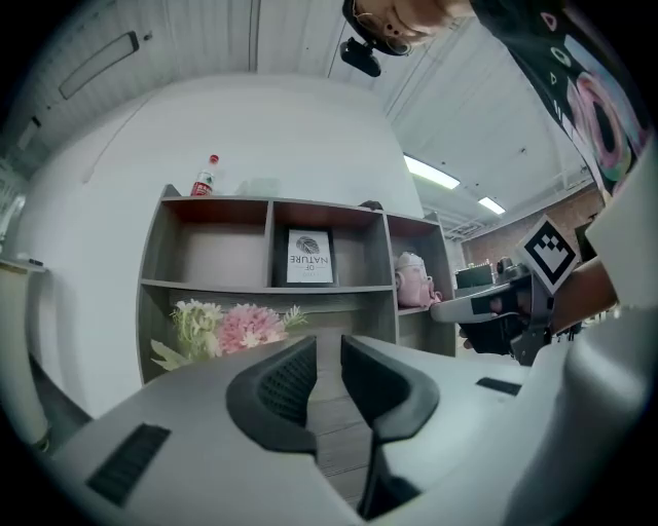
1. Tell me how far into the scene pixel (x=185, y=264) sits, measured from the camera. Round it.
38 centimeters
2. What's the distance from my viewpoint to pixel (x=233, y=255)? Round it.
43 centimeters
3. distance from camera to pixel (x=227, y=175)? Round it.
47 centimeters
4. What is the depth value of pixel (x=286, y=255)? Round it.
45 centimeters
